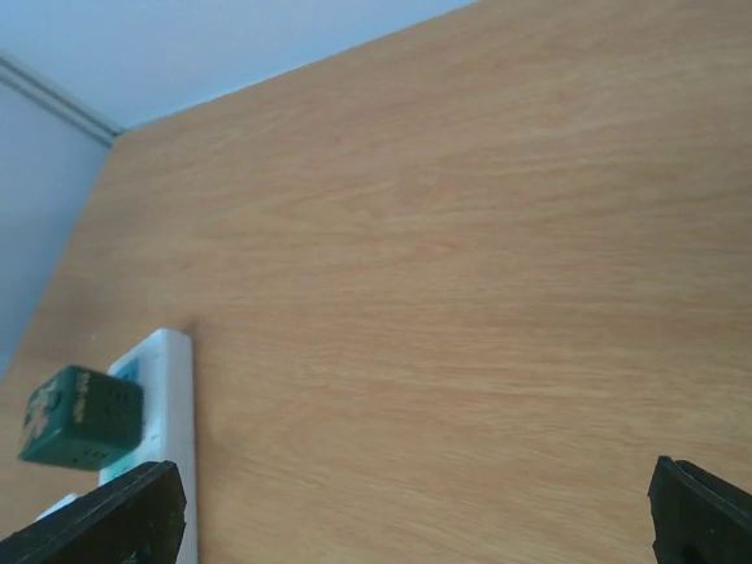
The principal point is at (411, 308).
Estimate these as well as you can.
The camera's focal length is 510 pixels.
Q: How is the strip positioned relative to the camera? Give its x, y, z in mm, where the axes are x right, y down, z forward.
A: (-188, 64, 393)
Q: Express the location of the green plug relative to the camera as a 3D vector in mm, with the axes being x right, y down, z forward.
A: (-227, 74, 346)
